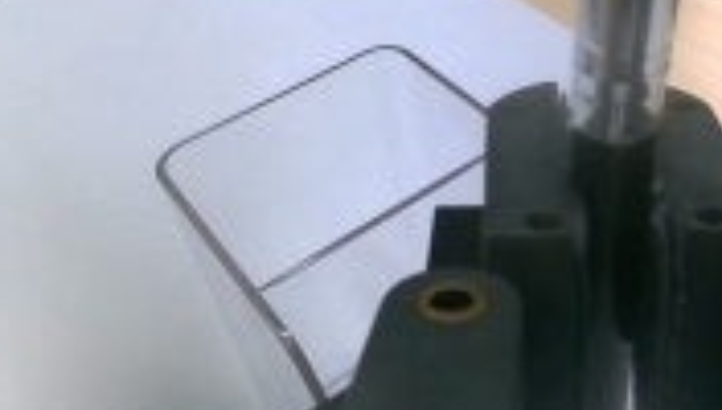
So is point (96, 34) further from the camera than 30 centimeters, would you say?
Answer:
Yes.
distance from point (108, 297) to point (63, 14) in cm?
Answer:
20.0 centimeters.
What distance separates point (162, 116) from the camera in cm?
Answer:
37.8 centimeters.
Depth estimate for point (104, 231), please. In cm, please.
Answer:
33.4 centimeters.
Quick one: point (63, 14) or point (223, 379), which is farther out from the camera?
Answer:
Point (63, 14).
How much distance lies between point (162, 116) and point (96, 34), point to point in cm?
Answer:
8.3 centimeters.
Range to point (707, 395) in cm?
Answer:
7.8 centimeters.
